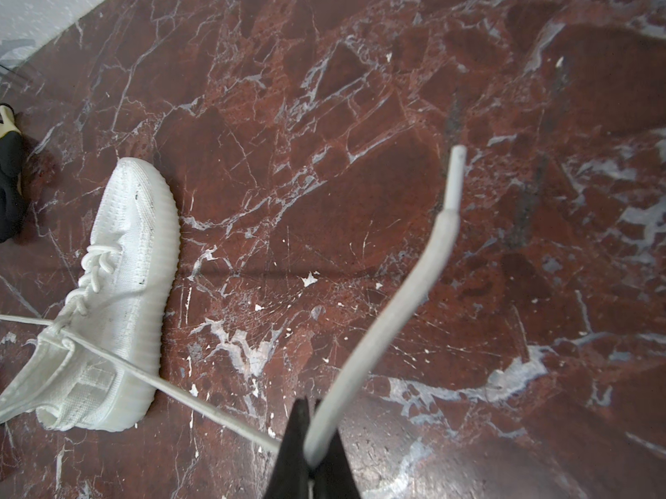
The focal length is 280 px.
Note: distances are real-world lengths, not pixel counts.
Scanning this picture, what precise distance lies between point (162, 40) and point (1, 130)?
0.394m

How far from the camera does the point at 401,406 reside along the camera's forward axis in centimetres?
17.9

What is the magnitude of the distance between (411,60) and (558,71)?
0.282 feet

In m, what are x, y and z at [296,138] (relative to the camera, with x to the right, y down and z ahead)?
(-0.032, -0.087, 0.235)

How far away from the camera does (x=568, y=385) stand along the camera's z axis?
154 millimetres

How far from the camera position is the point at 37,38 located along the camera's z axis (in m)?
0.484

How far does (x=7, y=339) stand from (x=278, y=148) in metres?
0.497

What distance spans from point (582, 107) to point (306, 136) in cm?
17.2

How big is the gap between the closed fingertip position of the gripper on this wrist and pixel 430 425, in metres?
0.113

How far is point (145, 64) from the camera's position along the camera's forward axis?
0.331 meters

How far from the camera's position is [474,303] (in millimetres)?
174

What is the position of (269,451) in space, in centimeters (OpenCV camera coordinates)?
(-4.8, 14.1, 20.4)

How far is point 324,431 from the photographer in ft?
0.248

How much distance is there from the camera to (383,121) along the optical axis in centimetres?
20.9

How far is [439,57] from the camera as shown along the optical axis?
0.201 meters

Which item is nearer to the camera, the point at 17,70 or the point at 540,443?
the point at 540,443

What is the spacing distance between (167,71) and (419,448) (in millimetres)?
414

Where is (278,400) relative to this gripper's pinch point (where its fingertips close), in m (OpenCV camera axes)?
(-0.032, 0.055, 0.114)

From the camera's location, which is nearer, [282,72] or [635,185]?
[635,185]

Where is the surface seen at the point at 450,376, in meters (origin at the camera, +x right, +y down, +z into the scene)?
(0.068, 0.070, 0.172)

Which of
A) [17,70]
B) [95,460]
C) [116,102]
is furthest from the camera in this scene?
[17,70]

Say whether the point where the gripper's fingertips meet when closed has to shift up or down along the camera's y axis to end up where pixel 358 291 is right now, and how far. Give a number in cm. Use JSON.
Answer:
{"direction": "up", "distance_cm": 2.3}

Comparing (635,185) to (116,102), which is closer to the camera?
(635,185)

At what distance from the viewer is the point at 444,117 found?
19.5cm

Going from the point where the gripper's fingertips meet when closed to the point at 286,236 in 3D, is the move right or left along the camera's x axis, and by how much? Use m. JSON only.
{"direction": "left", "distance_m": 0.029}

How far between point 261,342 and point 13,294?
1.485 ft

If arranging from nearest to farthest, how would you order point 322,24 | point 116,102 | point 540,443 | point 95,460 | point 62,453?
point 540,443, point 322,24, point 95,460, point 62,453, point 116,102
